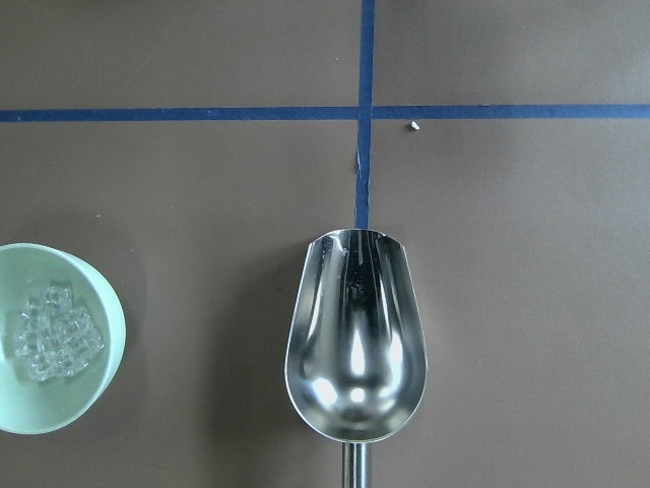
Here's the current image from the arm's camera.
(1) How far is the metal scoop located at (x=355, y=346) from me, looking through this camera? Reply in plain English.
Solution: Looks like 33.9 cm.
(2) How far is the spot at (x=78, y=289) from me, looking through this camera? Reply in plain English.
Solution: Looks like 38.1 cm.
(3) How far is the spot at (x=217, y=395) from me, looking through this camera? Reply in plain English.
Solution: Looks like 37.6 cm.
